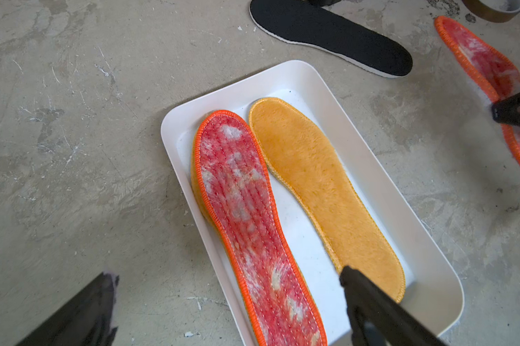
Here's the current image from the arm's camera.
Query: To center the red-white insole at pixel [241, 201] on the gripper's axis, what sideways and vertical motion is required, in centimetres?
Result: The alignment correction needed for the red-white insole at pixel [241, 201] in the gripper's frame is 0.8 cm to the right and 5.7 cm down.
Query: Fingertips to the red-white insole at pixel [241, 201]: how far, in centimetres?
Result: Looks like 13.7 cm.
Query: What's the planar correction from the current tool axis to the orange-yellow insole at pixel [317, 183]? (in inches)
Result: It's 3.6 in to the right and 2.1 in down.
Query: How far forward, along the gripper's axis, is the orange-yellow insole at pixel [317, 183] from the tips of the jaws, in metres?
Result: That'd be 0.149 m.
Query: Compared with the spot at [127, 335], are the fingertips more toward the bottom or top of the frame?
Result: The fingertips are closer to the top edge than the spot at [127, 335].
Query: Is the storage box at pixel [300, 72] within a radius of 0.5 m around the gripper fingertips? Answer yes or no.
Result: yes
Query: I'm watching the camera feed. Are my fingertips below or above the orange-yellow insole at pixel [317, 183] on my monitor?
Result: In the camera image, the fingertips are below the orange-yellow insole at pixel [317, 183].
